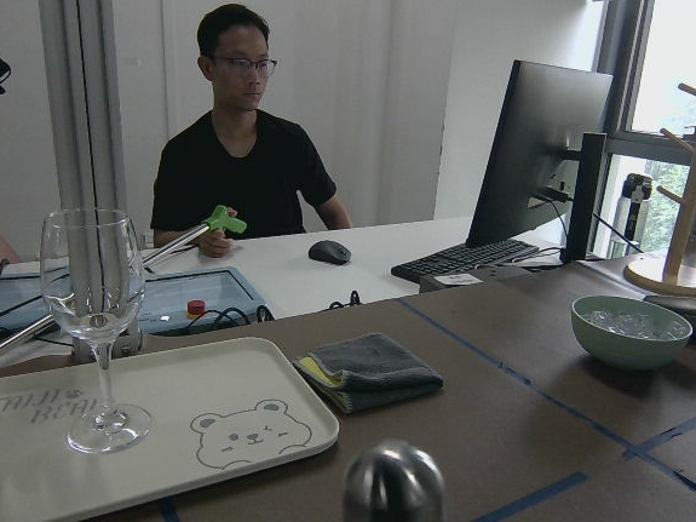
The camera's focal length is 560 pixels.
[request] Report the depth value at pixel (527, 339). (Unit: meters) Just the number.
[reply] 0.728
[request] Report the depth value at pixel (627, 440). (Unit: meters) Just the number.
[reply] 0.528
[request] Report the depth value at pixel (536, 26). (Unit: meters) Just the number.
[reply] 2.490
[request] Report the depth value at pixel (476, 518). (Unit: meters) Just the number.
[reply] 0.424
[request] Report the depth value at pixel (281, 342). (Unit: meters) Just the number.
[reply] 0.685
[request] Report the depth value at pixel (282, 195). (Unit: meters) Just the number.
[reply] 1.690
